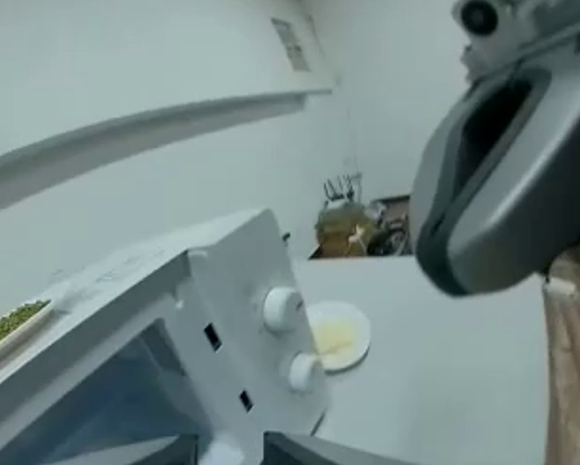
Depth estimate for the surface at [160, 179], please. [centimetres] Approximately 138.6 centimetres
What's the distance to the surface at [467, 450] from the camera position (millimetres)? Approximately 218 millimetres
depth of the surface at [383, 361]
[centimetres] Approximately 36.9 centimetres
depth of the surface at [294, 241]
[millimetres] Approximately 2304 millimetres
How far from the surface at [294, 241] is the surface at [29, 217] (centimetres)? Approximately 179.0 centimetres
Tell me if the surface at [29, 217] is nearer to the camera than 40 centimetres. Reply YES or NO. NO
